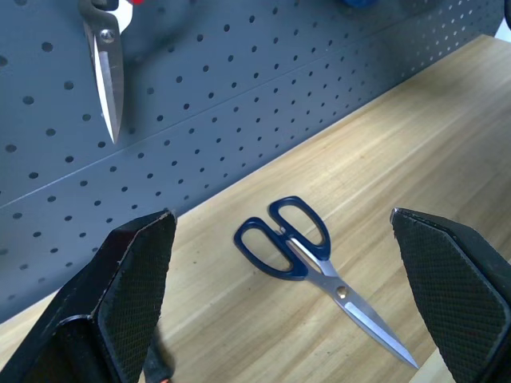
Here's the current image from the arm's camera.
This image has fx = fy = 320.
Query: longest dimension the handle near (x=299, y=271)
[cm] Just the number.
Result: 7.6
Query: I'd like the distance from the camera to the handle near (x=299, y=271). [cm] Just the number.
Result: 27.1
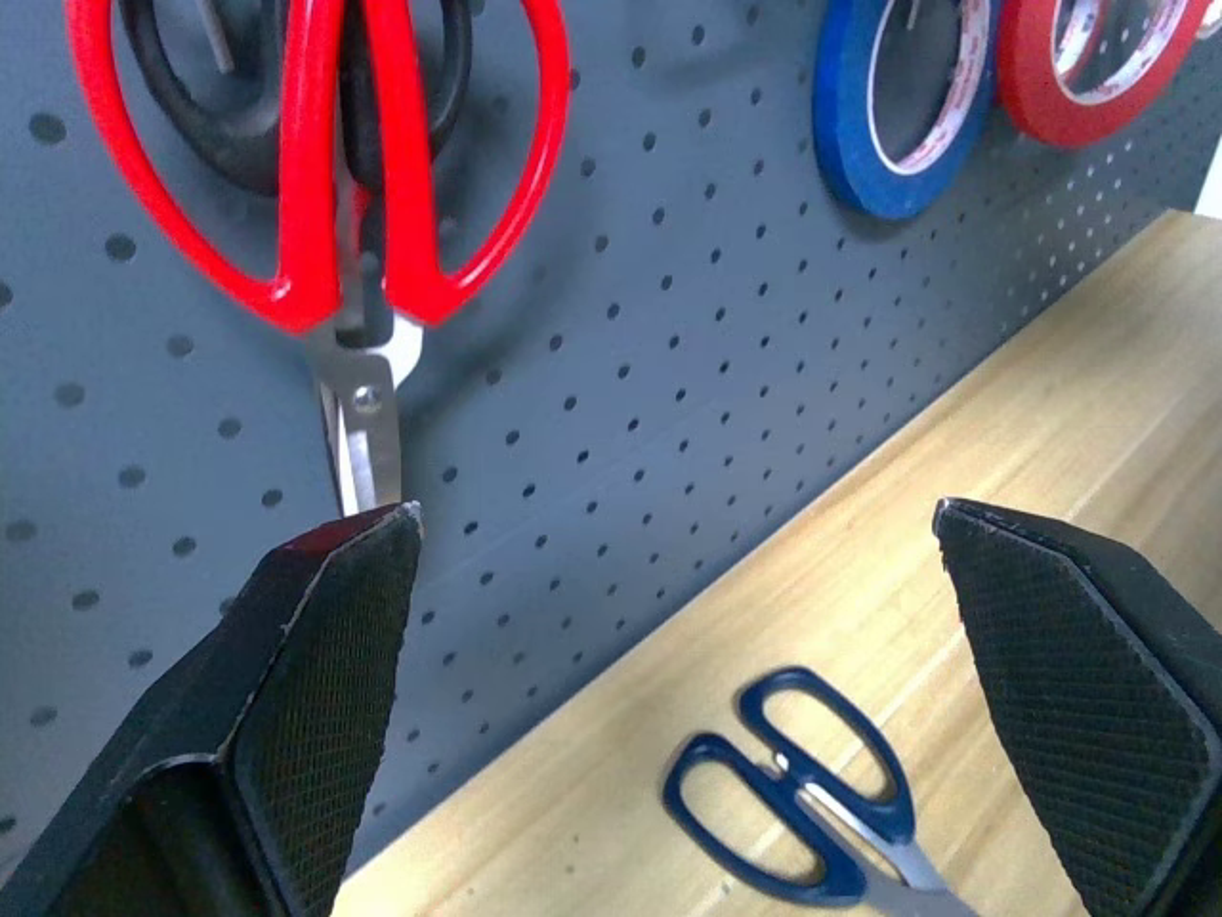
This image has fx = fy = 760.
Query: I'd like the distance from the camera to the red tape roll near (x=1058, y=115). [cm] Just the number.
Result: 32.5
